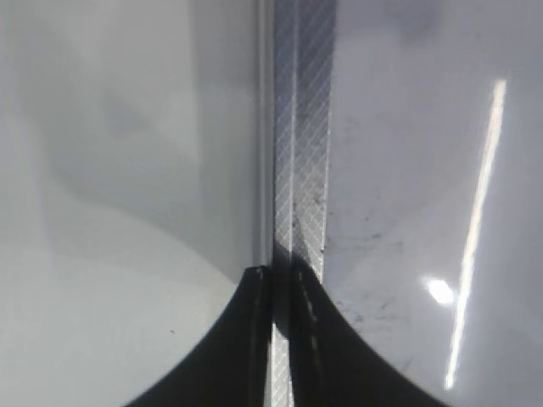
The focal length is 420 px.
What's the depth to the spot at column 238, row 41 in centimeters? Leave out the unit. 10
How far is the spot at column 166, row 221 from the spot at column 249, row 46 in centimeters? Leave out the unit. 5
how much behind the spot at column 333, row 175 is the spot at column 504, row 264
(Unit: centimeters) Leave out the unit. 2
Looking at this photo, what's the depth of the spot at column 166, row 221 in centimeters? Leave out the unit. 11
Tell me the distance between the spot at column 238, row 41 and the spot at column 504, row 264. (Unit: centimeters) Leave out the unit. 11
What's the depth of the spot at column 249, row 46 in this frame in centimeters? Leave out the unit. 10
From this vantage point, how far off is the spot at column 224, row 162 in centimeters? Leave out the unit. 11
